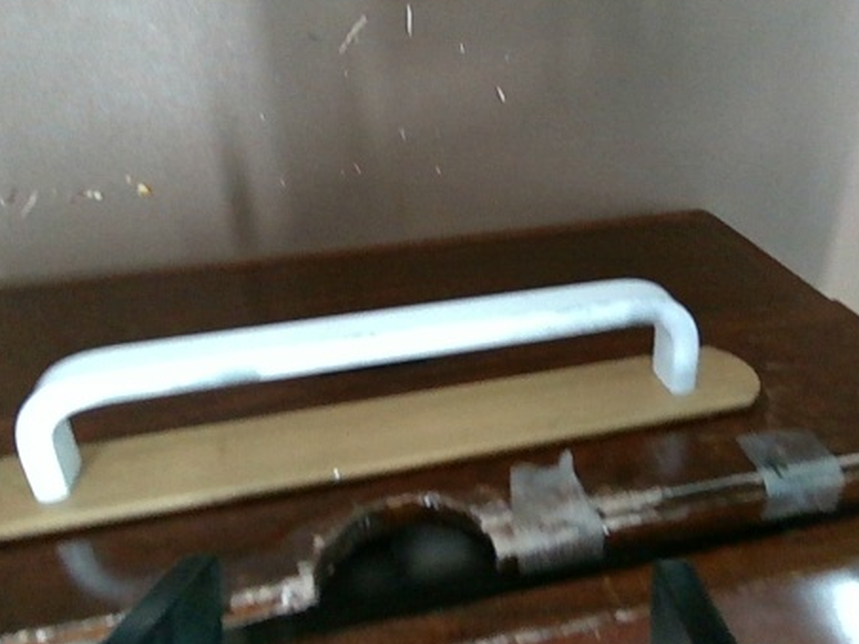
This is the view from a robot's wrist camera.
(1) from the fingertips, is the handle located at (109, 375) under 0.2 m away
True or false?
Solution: True.
